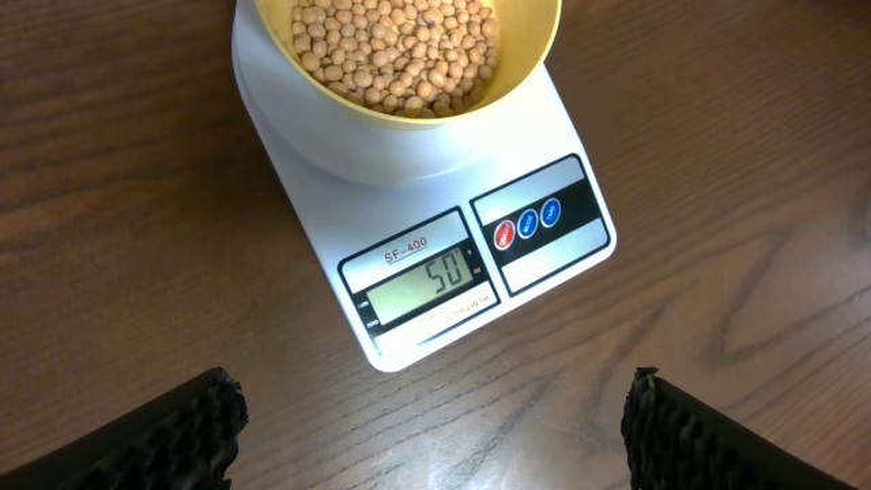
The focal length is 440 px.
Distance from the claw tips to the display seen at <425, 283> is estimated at 12.9 cm.
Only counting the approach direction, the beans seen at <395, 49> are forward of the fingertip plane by 14.6 cm.
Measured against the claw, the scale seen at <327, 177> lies left.
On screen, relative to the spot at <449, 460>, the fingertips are higher.
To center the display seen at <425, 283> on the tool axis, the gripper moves 0.7 cm left and 4.3 cm down.
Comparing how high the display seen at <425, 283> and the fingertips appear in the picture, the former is higher.
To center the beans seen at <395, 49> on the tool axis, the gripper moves 2.0 cm left and 6.4 cm up.
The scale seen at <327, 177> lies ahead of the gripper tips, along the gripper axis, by 13.5 cm.
